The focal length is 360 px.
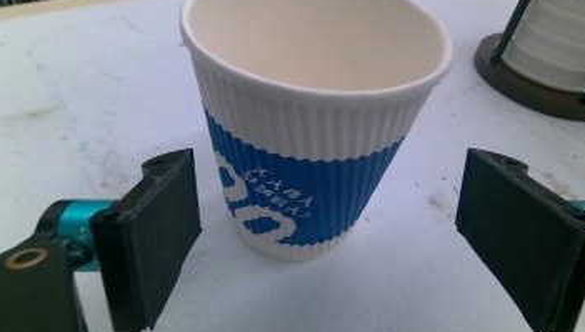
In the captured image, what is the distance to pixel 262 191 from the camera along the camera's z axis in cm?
11.7

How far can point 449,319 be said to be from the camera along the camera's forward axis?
14.1 centimetres

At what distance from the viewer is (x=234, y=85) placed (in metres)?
0.087

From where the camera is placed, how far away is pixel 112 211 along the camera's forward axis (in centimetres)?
7.0

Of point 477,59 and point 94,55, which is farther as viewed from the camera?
point 477,59

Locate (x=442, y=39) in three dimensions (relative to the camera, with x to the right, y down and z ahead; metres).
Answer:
(0.044, -0.037, 0.105)

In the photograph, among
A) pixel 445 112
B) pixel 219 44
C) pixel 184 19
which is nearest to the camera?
pixel 184 19

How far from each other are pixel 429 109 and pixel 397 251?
11.6 cm

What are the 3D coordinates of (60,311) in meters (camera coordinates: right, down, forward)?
(-0.032, 0.020, 0.050)

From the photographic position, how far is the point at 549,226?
0.072 meters

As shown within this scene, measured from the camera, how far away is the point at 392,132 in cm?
10.0

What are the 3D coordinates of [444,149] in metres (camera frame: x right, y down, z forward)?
(0.089, -0.010, 0.210)

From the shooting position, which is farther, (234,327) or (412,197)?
(412,197)

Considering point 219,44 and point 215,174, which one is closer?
point 219,44

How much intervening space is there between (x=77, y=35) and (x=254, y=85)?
24.7 cm

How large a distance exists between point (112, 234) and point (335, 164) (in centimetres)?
5.9

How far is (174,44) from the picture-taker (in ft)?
0.878

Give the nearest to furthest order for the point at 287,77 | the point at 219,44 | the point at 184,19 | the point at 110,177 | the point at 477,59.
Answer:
the point at 184,19
the point at 219,44
the point at 287,77
the point at 110,177
the point at 477,59

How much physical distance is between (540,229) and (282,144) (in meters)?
0.062

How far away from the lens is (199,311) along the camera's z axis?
135 mm

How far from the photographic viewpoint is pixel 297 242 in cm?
13.8

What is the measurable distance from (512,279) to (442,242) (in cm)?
8.5

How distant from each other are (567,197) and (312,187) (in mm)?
164
